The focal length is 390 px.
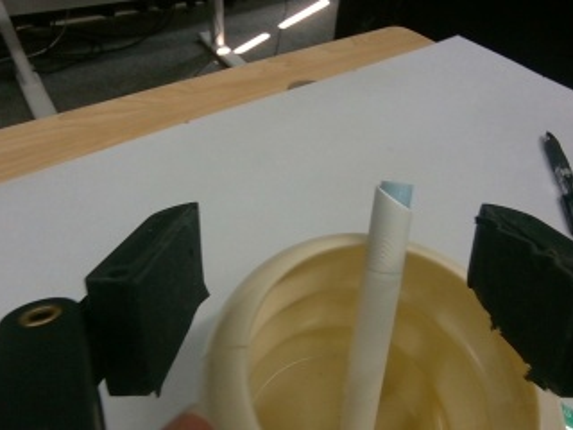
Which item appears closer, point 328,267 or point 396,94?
point 328,267

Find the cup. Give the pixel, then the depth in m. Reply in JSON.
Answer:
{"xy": [280, 296], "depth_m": 0.130}

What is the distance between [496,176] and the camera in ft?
1.040

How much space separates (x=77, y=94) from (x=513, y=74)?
1.465 m

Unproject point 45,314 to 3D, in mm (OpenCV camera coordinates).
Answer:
(-41, 17, 68)

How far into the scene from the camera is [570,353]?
6.6cm

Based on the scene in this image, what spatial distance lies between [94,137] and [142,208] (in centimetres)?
12.4

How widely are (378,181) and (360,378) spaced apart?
0.195m

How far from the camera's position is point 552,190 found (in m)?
0.309

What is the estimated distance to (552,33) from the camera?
747mm

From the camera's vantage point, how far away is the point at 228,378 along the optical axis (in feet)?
0.321

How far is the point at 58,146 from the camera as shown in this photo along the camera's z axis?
33.1 cm

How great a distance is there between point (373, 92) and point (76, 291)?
12.42 inches

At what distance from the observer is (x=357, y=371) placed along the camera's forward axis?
0.128 m

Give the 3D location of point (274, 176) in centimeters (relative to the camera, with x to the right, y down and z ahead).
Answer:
(-0.9, -2.9, 29.5)

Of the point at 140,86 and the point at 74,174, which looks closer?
the point at 74,174

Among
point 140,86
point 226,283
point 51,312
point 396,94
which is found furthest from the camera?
point 140,86

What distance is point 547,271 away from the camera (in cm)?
7.0

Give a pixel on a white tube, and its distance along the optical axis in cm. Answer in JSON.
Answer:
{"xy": [382, 296], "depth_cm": 11.9}
